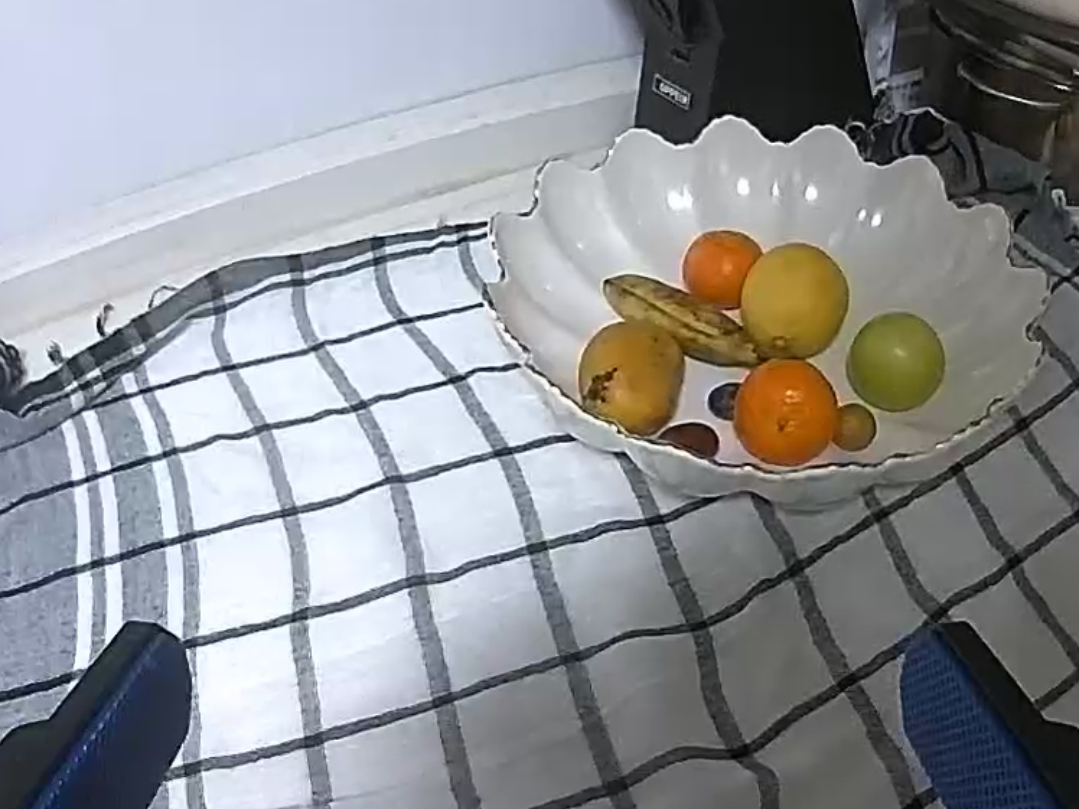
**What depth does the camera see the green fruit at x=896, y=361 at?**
15.9 in.

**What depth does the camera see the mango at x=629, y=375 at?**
15.7 in.

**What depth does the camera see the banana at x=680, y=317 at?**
17.7 in.

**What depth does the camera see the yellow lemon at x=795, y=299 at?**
16.8 in.

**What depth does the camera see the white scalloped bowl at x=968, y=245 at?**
17.9 in.

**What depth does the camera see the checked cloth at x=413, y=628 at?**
14.3 in.

